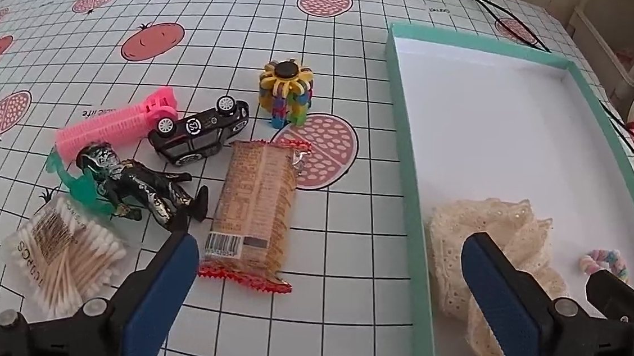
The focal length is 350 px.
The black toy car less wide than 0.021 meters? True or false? false
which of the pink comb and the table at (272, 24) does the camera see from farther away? the table
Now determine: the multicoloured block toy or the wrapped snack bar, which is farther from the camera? the multicoloured block toy
